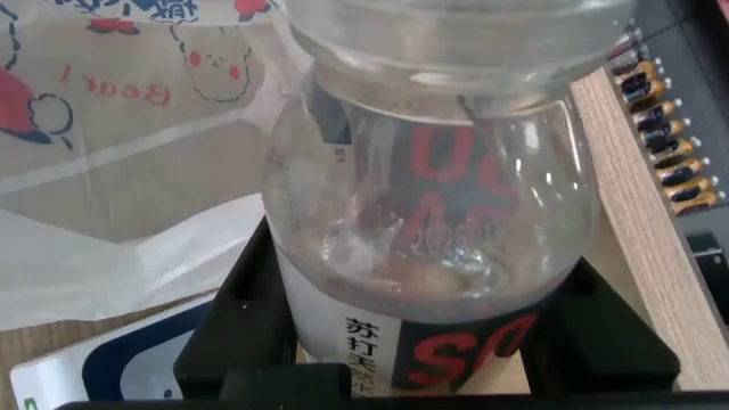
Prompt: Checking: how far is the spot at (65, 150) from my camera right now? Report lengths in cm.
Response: 23.8 centimeters

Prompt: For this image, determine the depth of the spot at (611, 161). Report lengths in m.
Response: 0.205 meters

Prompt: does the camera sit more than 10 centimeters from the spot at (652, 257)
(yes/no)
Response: yes

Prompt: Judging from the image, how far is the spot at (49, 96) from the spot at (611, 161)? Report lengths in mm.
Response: 348 millimeters

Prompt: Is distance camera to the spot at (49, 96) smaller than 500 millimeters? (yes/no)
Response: yes

